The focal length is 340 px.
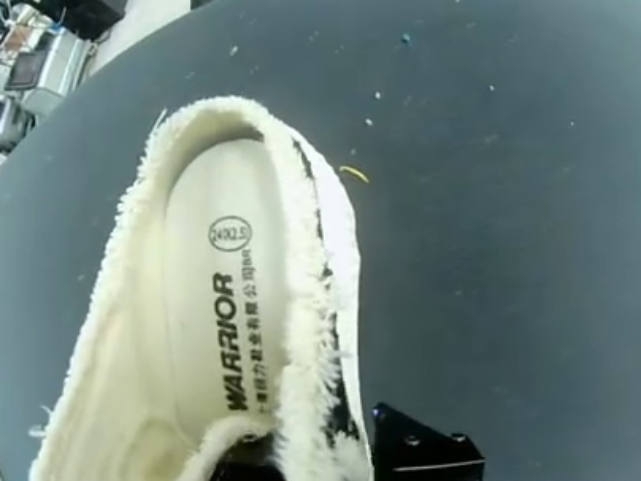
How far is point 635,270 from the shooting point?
9.7cm

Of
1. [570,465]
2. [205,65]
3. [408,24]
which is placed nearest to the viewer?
[570,465]

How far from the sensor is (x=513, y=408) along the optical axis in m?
0.105

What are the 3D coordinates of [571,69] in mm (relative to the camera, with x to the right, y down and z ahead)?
(117, -91, 114)

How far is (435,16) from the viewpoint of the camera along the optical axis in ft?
0.436

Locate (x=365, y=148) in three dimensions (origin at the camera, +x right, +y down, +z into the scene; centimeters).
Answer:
(1.8, -3.8, 13.2)

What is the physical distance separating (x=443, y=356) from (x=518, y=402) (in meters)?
0.039

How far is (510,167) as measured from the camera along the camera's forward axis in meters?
0.117

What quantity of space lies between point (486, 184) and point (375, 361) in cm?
8.2

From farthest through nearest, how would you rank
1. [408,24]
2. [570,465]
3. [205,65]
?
[205,65] → [408,24] → [570,465]

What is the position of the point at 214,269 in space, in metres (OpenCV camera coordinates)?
(-0.033, 0.008, 0.102)

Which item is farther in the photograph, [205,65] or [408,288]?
[205,65]

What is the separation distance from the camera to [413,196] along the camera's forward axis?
0.125 meters

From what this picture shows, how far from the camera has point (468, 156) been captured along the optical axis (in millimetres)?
122

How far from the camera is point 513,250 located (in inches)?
4.46

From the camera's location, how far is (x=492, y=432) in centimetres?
10.5

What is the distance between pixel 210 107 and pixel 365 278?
0.269 ft

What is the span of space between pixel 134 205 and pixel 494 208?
12.8 centimetres

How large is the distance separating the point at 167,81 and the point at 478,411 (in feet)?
0.751

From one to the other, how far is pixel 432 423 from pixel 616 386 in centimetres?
8.8

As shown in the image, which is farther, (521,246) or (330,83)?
(330,83)

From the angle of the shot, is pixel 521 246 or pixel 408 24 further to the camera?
pixel 408 24

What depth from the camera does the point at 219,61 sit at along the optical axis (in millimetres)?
158
